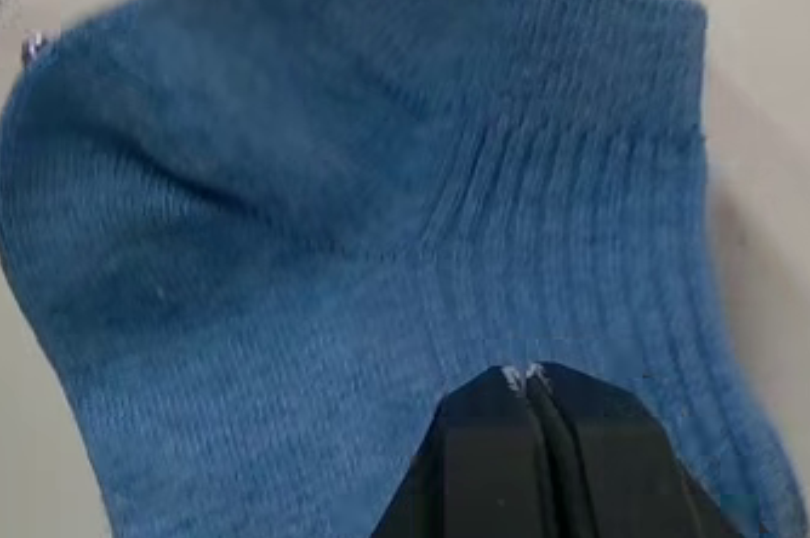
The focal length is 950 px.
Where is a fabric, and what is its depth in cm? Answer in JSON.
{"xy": [328, 180], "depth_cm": 14.6}
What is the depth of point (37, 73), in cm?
13.3
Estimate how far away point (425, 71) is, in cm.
15.3
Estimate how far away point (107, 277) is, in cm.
13.6
